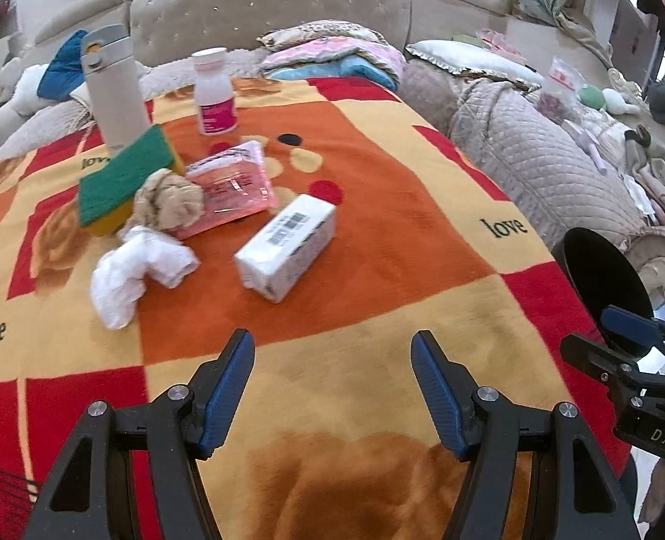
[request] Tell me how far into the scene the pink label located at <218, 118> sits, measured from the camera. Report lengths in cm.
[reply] 29.6
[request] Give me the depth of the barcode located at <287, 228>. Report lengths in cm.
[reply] 18.3
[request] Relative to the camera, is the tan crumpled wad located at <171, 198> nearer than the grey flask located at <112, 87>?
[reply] yep
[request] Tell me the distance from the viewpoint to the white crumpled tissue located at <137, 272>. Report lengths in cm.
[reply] 15.8
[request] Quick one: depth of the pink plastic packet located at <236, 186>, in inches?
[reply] 8.3
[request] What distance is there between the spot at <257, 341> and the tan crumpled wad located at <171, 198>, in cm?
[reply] 10.6
